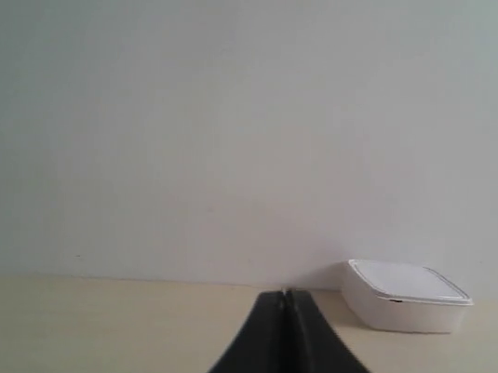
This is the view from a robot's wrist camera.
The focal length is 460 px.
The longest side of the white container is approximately 0.202 m.
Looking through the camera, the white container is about 0.686 m away.
